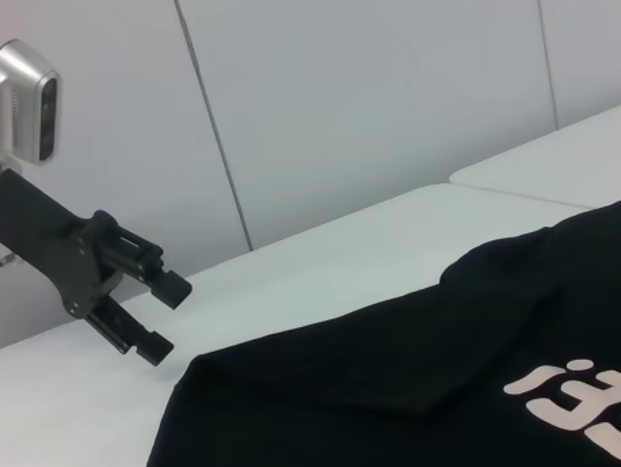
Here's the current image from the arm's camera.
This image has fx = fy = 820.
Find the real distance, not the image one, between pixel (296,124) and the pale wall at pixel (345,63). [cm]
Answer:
8.5 cm.
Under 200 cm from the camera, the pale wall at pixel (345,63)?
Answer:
Yes.
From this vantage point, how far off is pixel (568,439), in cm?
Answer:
39.0 cm.
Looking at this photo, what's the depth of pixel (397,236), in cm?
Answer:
75.7 cm.
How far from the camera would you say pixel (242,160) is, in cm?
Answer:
88.6 cm.
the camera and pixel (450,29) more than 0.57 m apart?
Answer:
Yes.
